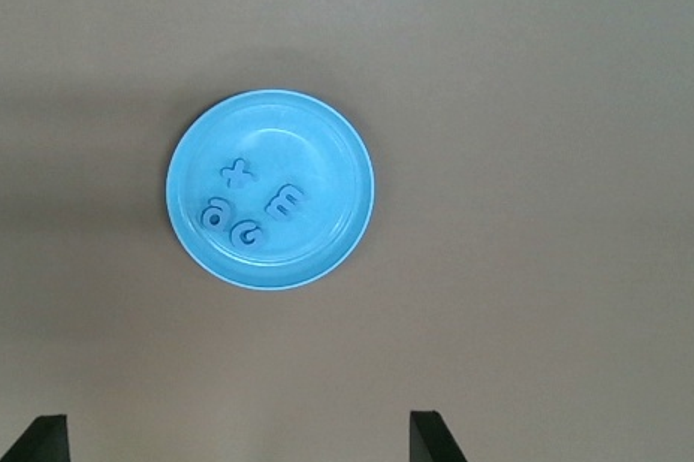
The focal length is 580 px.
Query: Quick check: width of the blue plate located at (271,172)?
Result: 19.6 centimetres
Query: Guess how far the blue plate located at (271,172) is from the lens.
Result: 56.0 centimetres
